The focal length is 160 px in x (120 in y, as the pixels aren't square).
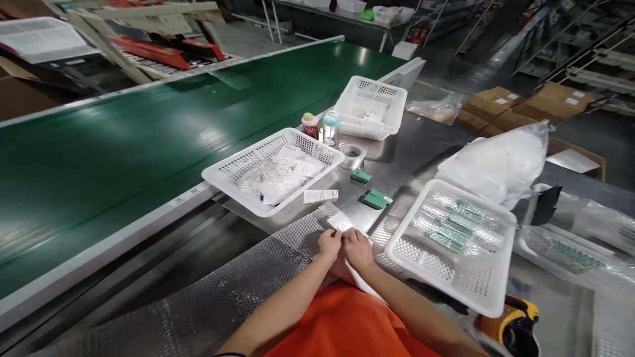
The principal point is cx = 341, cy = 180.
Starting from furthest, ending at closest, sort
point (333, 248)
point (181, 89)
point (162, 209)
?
point (181, 89)
point (162, 209)
point (333, 248)

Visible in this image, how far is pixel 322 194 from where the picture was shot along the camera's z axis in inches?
24.56

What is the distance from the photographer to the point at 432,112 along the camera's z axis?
1.437 metres

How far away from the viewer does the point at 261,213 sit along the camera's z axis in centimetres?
47.4

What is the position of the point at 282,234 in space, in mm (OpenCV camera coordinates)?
(-197, 242, 530)

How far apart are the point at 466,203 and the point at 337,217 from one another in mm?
446

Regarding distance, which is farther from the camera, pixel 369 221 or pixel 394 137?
pixel 394 137

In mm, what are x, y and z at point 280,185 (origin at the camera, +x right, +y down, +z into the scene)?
(-229, 28, 600)

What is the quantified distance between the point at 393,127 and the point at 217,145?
2.554 feet

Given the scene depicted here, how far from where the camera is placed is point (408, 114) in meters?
0.973

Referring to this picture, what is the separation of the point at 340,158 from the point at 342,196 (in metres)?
0.206

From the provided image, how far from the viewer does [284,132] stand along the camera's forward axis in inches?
25.70

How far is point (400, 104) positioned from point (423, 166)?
42.6 cm

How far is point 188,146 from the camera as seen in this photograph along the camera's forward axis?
26.15 inches

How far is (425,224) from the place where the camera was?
0.486 meters

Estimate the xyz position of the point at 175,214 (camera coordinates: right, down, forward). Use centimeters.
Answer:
(-54.2, 15.1, 51.4)

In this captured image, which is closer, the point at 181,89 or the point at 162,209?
the point at 162,209

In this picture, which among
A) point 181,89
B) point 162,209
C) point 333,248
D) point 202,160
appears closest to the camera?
point 333,248

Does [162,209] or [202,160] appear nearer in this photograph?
[162,209]

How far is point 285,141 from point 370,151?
0.473 m

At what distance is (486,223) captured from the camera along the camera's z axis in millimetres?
517

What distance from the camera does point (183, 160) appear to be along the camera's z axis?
63.3cm

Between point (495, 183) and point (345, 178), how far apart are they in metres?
0.562
